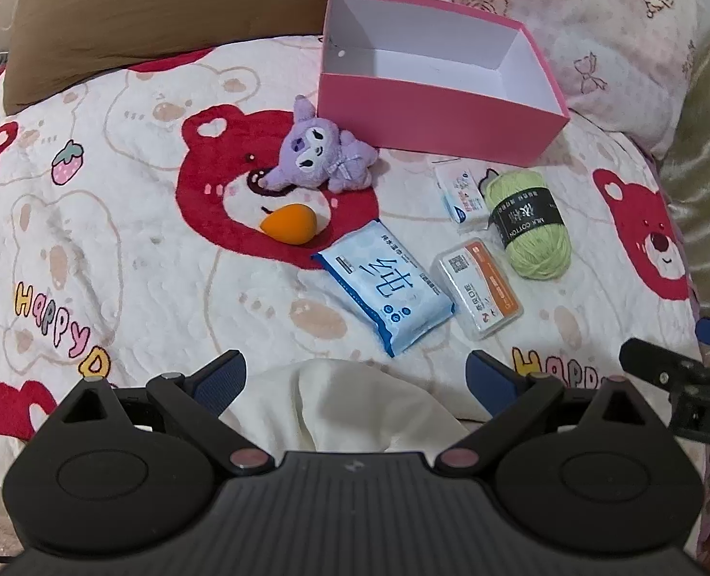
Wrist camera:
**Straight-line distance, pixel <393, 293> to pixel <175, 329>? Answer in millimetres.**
Straight line: 200mm.

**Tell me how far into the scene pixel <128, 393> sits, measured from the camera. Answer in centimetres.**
Pixel <128, 393> sits about 8.4cm away.

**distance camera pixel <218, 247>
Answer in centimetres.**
Pixel <218, 247> sits about 32.5cm away.

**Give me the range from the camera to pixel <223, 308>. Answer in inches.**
Around 12.1in.

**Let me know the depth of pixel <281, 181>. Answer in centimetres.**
Roughly 34.8cm.

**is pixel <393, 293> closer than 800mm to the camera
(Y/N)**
Y.

